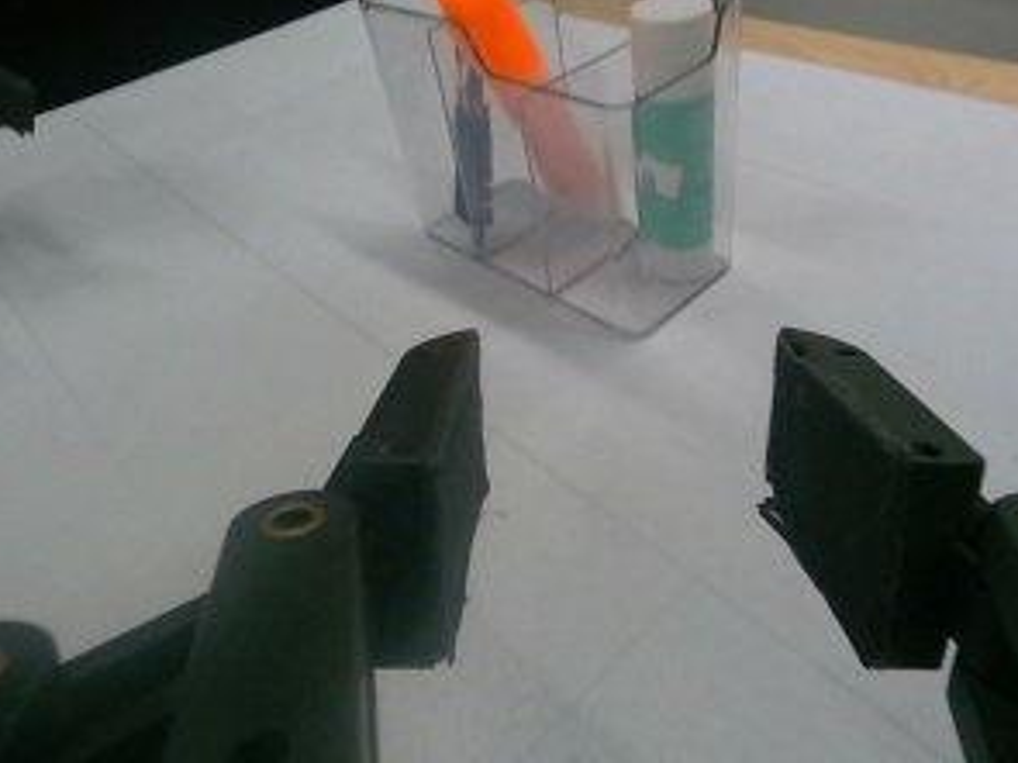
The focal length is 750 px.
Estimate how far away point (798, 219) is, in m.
0.306
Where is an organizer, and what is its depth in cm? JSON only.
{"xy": [574, 163], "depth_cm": 23.0}
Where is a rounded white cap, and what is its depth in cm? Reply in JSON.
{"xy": [671, 15], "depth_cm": 22.2}
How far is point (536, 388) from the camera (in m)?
0.251
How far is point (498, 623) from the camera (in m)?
0.189
